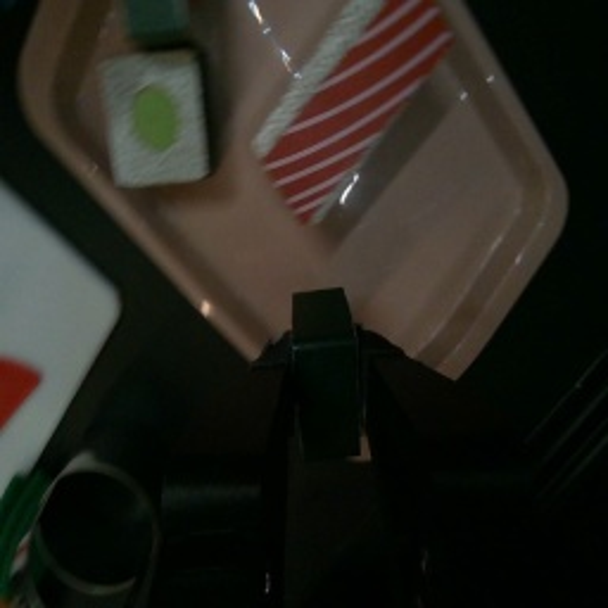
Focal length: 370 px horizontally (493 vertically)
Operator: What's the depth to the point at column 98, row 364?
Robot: Along the camera's viewing axis, the point at column 98, row 364 is 0.190 m out.
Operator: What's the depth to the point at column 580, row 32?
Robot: Along the camera's viewing axis, the point at column 580, row 32 is 0.164 m out.
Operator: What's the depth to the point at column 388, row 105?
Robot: Along the camera's viewing axis, the point at column 388, row 105 is 0.135 m out.
